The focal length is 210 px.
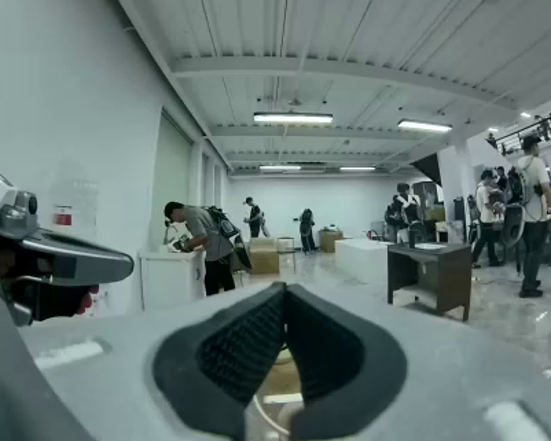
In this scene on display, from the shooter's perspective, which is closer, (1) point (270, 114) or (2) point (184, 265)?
(2) point (184, 265)

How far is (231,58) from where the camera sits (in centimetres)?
190.4

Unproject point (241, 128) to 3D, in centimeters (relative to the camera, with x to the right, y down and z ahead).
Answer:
(-69.7, -180.9, 382.6)

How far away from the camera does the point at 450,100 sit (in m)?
2.536

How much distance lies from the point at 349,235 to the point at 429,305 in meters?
3.052

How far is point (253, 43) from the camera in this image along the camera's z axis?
173.1 cm

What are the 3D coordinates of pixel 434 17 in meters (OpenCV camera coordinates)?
(1.591, -1.913, 1.109)

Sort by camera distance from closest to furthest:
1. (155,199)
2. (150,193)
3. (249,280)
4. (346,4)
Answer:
(346,4) < (150,193) < (155,199) < (249,280)

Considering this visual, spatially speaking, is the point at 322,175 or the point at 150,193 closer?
the point at 150,193

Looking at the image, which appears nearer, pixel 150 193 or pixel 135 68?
pixel 135 68

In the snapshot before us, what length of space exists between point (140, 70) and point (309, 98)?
92.79 inches

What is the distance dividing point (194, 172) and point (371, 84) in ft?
11.374

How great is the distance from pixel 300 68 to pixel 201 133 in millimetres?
2639

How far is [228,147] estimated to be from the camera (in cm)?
455.0

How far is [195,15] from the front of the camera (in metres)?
1.313

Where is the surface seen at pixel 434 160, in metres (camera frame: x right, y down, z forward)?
(4.179, -1.432, 4.457)

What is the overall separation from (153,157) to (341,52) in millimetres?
2530

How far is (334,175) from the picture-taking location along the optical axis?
16.683 feet

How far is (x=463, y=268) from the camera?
157.7 centimetres

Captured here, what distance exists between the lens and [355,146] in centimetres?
450.1

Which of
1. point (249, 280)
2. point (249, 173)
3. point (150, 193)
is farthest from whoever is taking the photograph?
point (249, 173)

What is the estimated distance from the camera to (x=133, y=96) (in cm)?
161.4

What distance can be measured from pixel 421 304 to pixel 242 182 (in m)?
4.340
